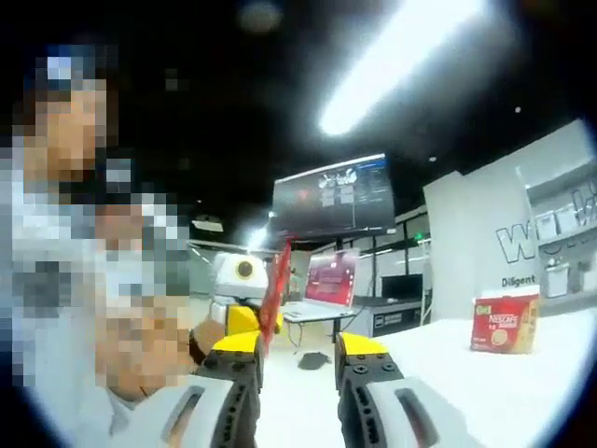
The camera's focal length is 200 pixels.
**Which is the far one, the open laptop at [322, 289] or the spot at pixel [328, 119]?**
spot at pixel [328, 119]

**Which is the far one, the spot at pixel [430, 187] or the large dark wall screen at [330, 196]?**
spot at pixel [430, 187]

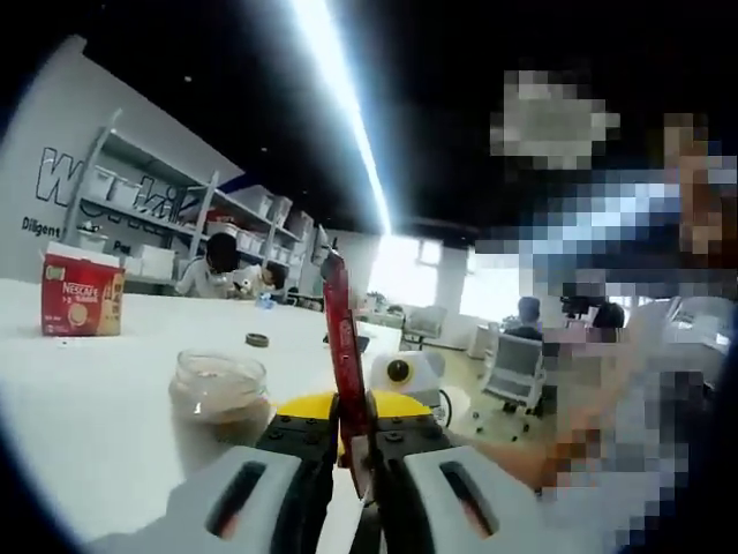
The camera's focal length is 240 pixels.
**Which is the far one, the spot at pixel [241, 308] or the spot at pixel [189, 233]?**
spot at pixel [189, 233]

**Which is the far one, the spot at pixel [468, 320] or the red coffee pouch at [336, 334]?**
spot at pixel [468, 320]

